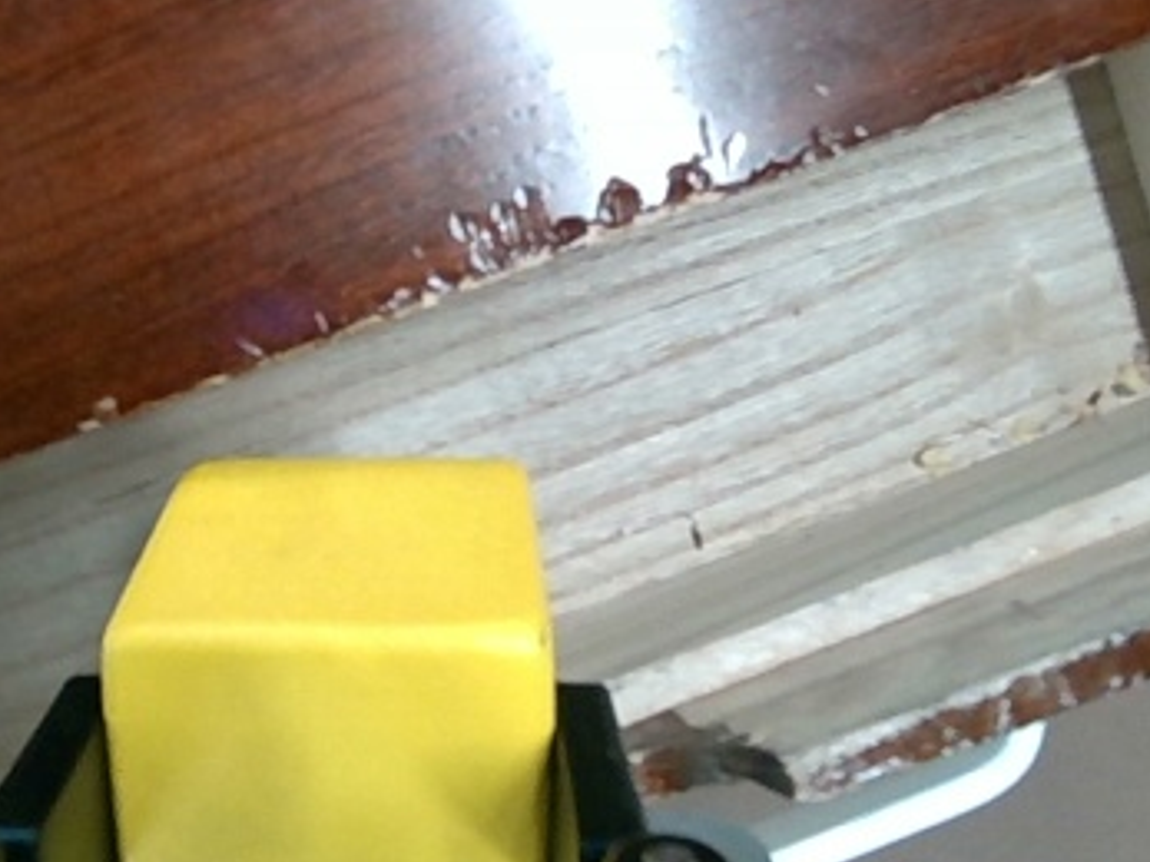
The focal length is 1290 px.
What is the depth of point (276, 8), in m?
0.174
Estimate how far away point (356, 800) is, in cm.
14.1
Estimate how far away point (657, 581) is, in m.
0.268
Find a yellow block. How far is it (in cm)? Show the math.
Location: (329, 644)
Opposite edges: (107, 731), (551, 731)
Span in the image = 551 - 107 = 444 px
Physical span ~ 4.8 cm
Distance from the camera = focal length * physical span / span in the image = 1290 * 4.8 / 444 = 13.9 cm
